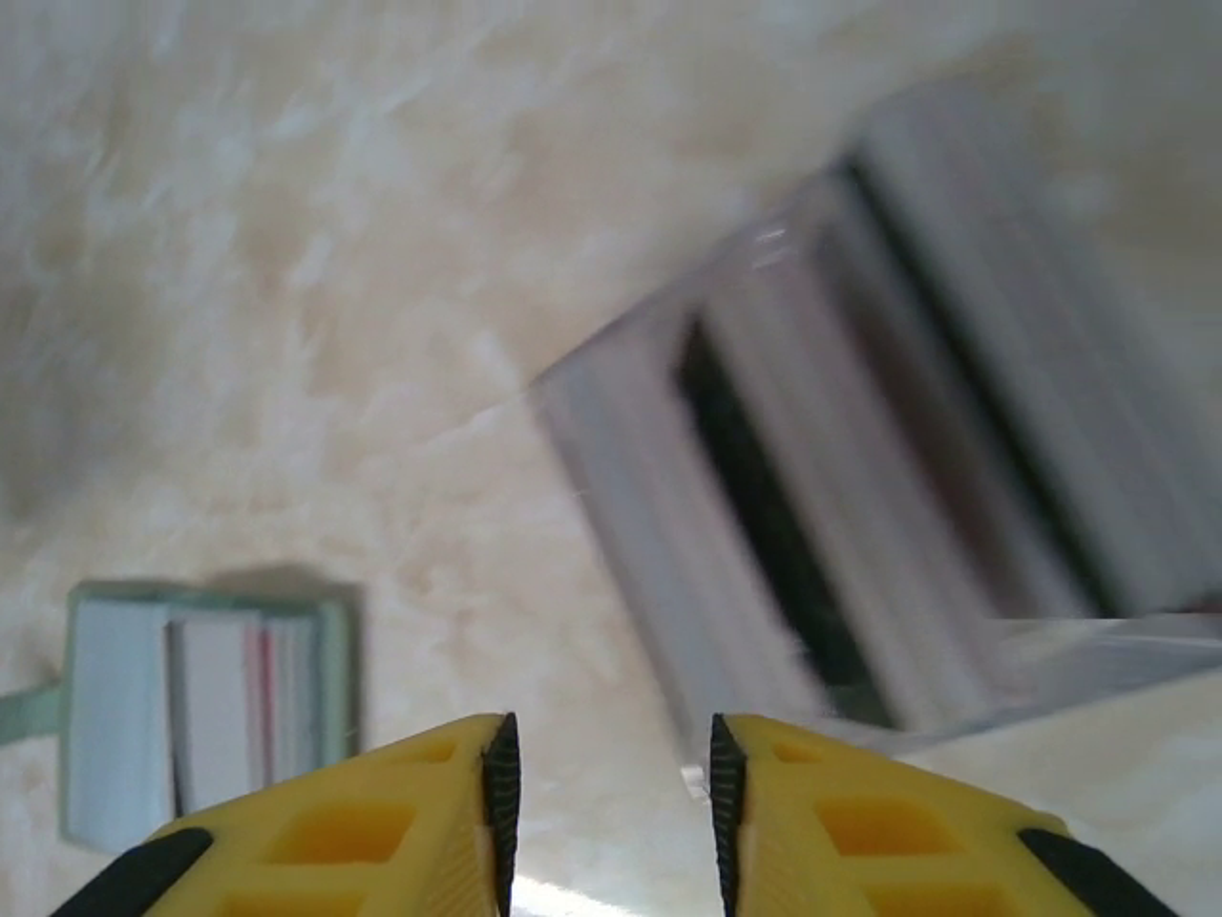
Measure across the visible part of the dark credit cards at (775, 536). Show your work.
Physical size ≈ 7.9 cm
Edge pixels: (683, 340), (863, 720)
Size in the image = √((863 - 683)² + (720 - 340)²) = 420 px
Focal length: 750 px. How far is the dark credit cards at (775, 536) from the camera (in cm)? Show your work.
Distance from the camera = focal length × physical size / size in the image = 750 × 7.9 / 420 = 14.1 cm
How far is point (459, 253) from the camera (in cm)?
24.5
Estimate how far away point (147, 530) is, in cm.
30.2
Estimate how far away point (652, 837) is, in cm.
20.9
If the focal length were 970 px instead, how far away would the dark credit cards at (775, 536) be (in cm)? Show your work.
Distance from the camera = focal length × physical size / size in the image = 970 × 7.9 / 420 = 18.2 cm
